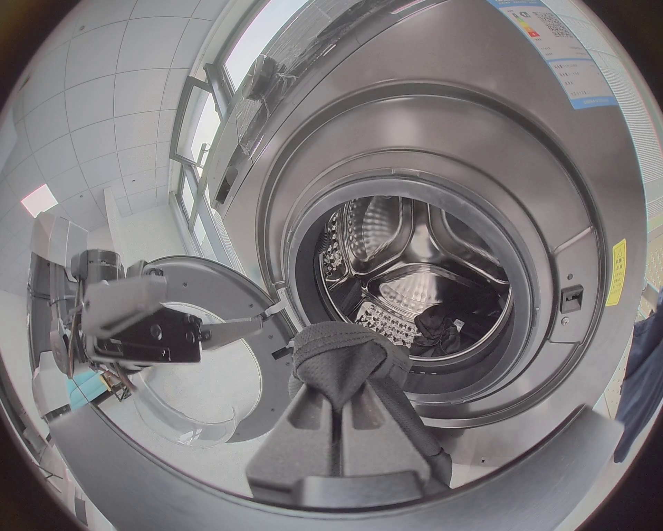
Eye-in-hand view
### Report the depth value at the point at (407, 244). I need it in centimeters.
about 42 cm

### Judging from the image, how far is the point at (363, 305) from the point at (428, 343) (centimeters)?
about 25 cm

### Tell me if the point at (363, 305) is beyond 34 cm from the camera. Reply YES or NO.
YES

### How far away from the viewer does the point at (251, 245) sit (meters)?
about 0.31 m

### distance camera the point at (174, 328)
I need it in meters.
about 0.13 m

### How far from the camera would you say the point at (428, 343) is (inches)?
about 13 in

